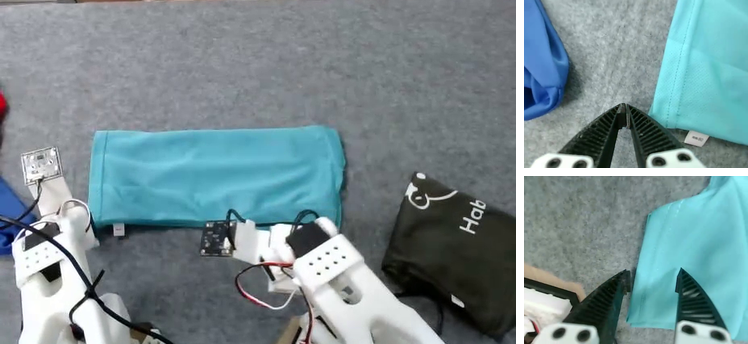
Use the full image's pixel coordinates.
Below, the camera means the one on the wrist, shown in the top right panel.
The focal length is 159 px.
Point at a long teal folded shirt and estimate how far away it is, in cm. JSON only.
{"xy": [706, 70], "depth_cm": 11.8}
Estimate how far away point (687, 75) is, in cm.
11.8
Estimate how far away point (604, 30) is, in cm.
13.6
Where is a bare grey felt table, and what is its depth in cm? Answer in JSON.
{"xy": [615, 52], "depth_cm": 13.6}
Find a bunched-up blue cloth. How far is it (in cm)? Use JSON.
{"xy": [541, 70], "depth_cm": 11.4}
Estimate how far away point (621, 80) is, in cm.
13.6
